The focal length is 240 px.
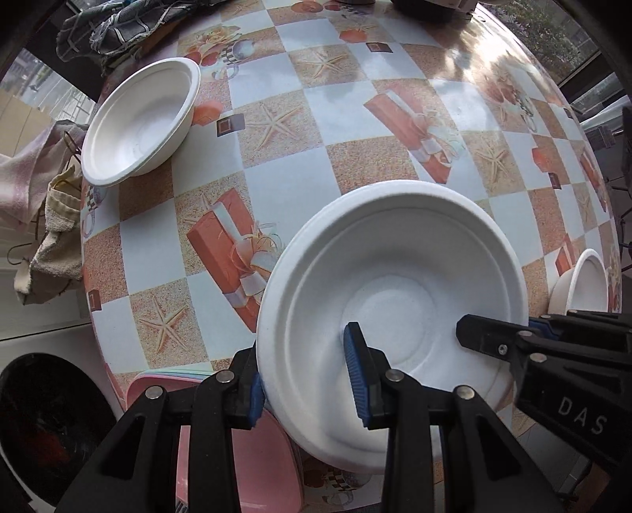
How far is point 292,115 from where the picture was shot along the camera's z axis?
16.3 centimetres

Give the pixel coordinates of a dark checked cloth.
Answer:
[118, 28]

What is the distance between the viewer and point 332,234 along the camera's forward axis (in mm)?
100

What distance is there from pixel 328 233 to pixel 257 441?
151 millimetres

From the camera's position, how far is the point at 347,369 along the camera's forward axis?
12.0cm

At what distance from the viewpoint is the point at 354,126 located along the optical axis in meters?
0.162

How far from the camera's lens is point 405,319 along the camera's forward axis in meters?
0.125

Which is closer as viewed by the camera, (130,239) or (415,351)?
(415,351)

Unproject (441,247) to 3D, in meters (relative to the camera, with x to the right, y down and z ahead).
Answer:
(0.068, -0.011, 0.112)

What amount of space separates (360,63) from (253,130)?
0.125 meters

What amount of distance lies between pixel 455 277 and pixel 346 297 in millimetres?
62

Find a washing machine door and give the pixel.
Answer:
(43, 418)

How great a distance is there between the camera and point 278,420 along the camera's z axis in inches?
3.22

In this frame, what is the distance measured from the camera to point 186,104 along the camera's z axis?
4.84 inches

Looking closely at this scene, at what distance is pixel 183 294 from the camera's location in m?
0.162

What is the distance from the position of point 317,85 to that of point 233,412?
22.8 cm

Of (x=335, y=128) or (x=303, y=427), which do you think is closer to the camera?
(x=303, y=427)

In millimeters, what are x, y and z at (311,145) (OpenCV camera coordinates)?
(1, -90, 162)

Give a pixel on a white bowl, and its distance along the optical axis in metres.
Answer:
[395,284], 0.126 metres

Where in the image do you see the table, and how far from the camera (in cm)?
(355, 118), 16.2 cm

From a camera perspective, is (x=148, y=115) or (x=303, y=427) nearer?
(x=303, y=427)
